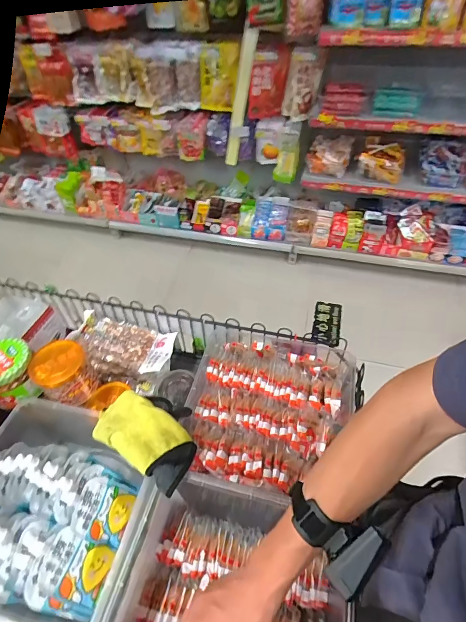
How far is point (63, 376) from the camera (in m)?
0.632
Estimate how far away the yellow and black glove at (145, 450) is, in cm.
58.2
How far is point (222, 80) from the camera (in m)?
1.401
